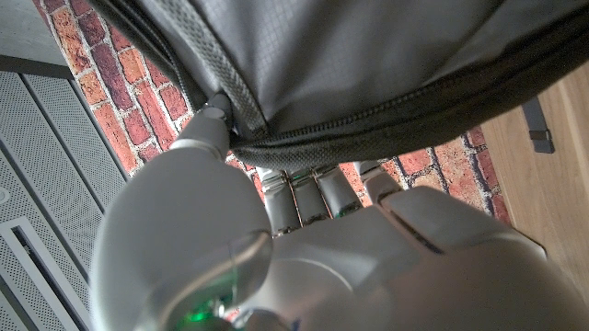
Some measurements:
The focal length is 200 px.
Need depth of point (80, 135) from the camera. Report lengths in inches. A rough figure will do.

I'd say 45 in.

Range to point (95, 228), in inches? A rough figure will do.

Maybe 41 in.

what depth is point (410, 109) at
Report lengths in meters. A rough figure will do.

That's 0.09 m.

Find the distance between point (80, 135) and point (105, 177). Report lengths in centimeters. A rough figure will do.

~25 cm

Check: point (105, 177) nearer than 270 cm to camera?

Yes

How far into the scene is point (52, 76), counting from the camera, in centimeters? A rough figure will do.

Roughly 112 cm.

